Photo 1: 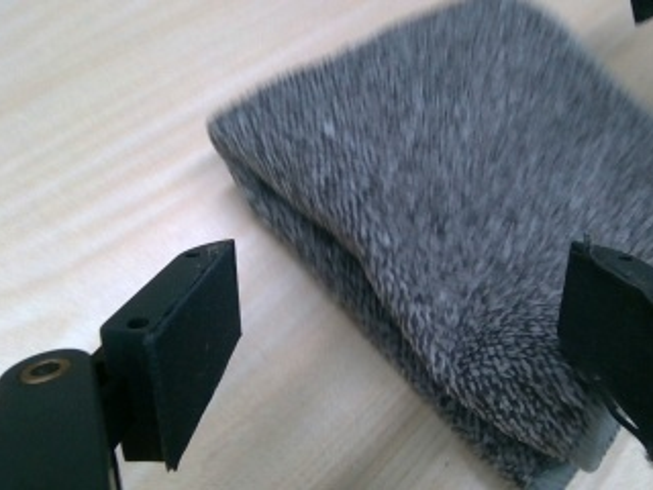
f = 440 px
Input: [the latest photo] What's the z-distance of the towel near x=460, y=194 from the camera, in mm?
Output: about 136 millimetres
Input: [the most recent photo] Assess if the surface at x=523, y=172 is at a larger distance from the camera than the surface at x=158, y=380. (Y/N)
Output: Y
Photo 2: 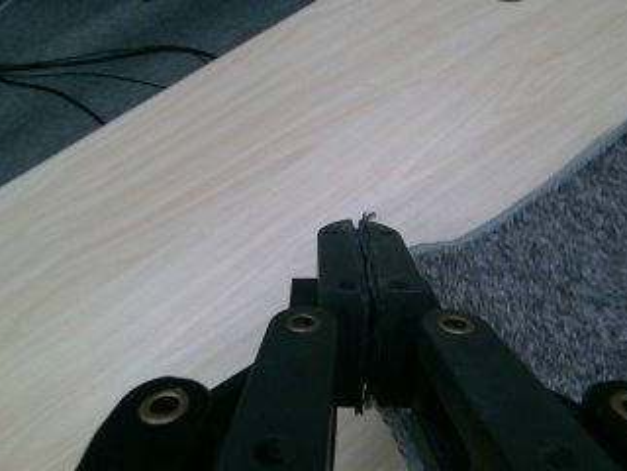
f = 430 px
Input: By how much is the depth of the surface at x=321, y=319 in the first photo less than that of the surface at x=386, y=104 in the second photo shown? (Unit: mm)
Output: 145 millimetres
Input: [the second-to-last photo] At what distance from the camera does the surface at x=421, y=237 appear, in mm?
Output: about 130 millimetres
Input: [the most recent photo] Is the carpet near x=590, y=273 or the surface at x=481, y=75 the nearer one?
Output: the carpet near x=590, y=273
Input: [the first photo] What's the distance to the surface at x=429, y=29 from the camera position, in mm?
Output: about 164 millimetres
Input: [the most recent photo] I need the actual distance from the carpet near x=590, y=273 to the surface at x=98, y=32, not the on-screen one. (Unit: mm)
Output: about 1534 millimetres
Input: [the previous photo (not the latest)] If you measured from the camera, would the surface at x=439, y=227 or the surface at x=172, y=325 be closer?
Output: the surface at x=172, y=325
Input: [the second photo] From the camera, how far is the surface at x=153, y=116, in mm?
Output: about 310 millimetres
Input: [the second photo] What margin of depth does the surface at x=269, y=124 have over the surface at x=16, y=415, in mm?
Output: about 59 millimetres
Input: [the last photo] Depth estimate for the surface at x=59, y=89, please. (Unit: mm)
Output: about 1255 millimetres
